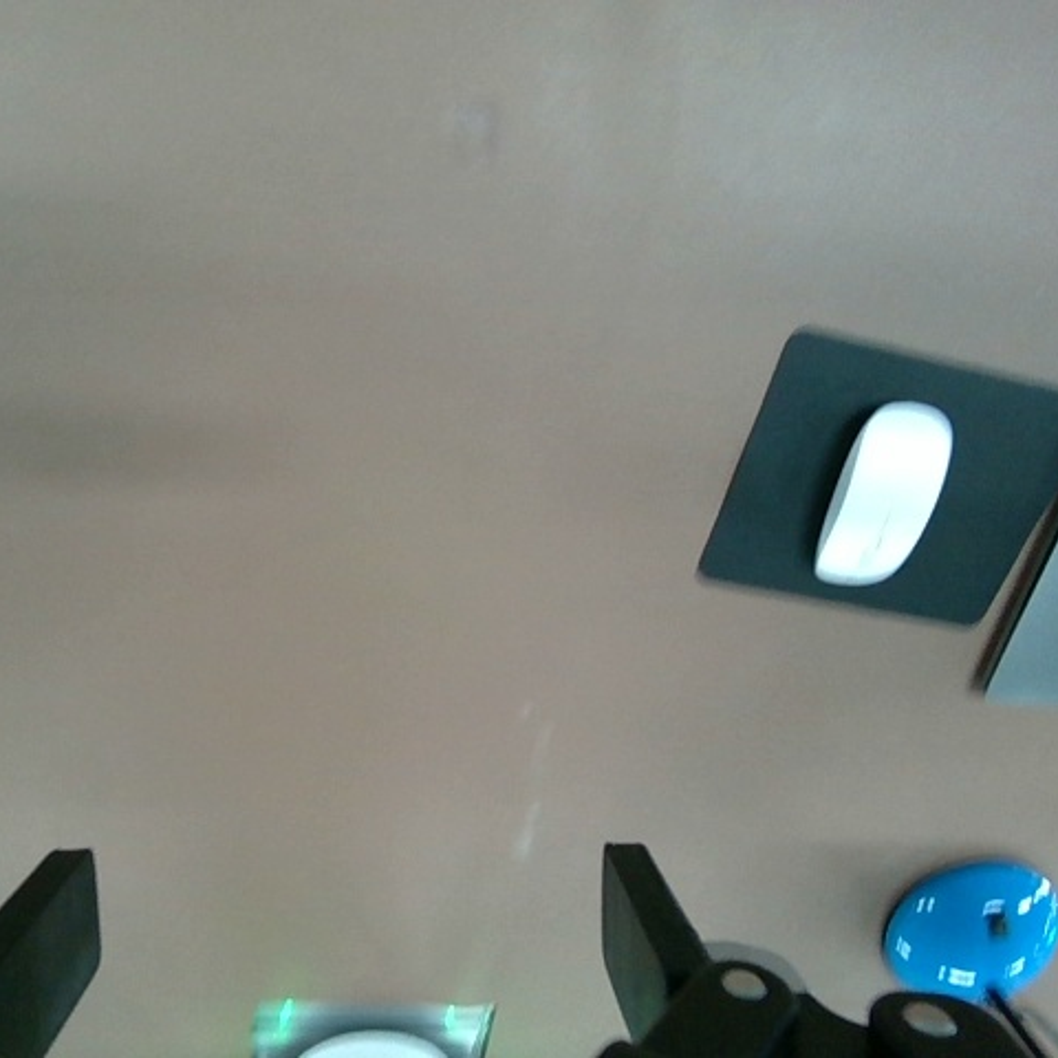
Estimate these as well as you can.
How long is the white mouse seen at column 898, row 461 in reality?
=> 114 millimetres
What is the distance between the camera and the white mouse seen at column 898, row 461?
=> 484 millimetres
